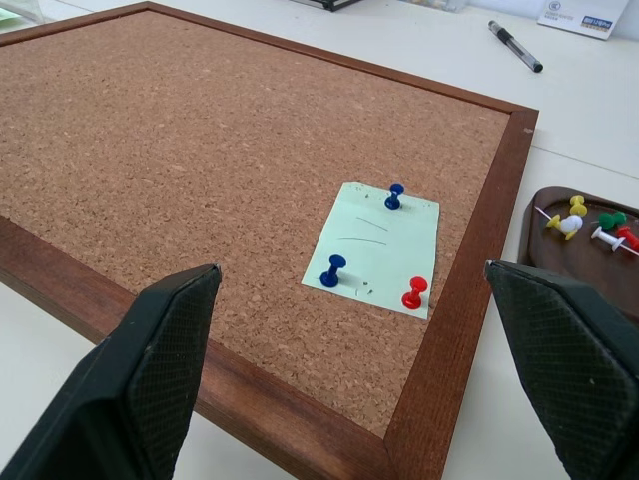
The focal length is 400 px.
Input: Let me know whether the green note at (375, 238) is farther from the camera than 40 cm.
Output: no
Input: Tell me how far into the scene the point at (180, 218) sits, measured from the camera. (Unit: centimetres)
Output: ~17.4 cm
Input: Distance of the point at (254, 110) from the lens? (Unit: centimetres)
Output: ~25.1 cm
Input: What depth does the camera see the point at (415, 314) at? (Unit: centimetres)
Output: ~14.8 cm
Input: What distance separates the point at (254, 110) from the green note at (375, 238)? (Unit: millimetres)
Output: ~131 mm
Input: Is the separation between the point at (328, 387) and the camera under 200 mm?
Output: yes
